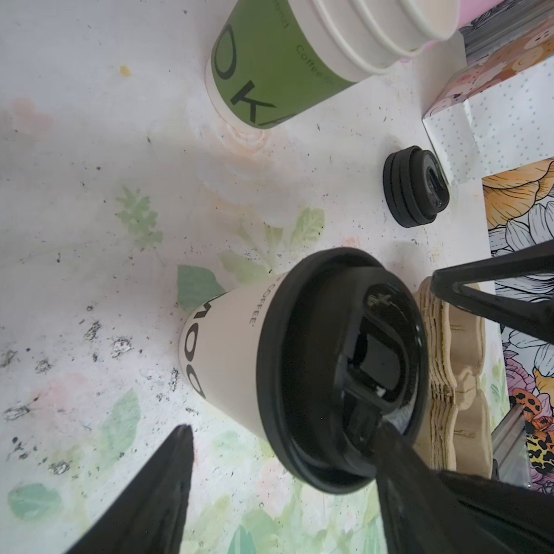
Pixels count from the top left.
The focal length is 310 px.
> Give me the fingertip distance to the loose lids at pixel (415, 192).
About 12.8 inches.
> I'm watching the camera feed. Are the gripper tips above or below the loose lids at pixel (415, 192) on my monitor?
Below.
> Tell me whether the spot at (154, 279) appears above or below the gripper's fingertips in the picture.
Above.
